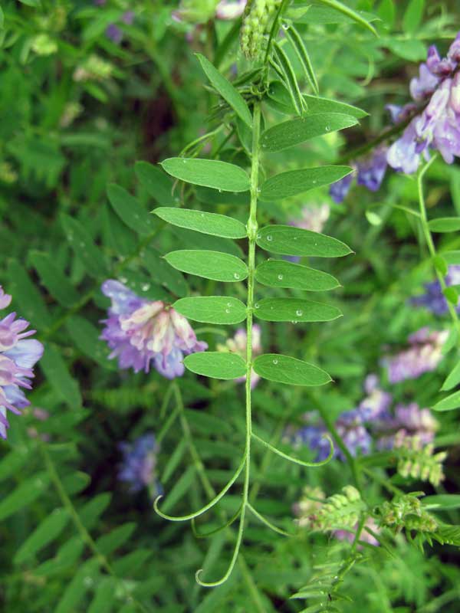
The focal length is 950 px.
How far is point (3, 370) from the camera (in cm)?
21.7
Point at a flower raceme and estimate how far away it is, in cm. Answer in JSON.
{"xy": [146, 332], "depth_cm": 24.6}
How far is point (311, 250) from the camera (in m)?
0.221
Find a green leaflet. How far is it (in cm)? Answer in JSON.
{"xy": [303, 129], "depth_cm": 22.0}
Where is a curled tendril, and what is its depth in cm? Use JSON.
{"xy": [206, 506], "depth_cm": 20.8}
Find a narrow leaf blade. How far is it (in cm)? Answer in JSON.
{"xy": [300, 242], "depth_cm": 22.3}
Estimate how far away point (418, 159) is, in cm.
25.1
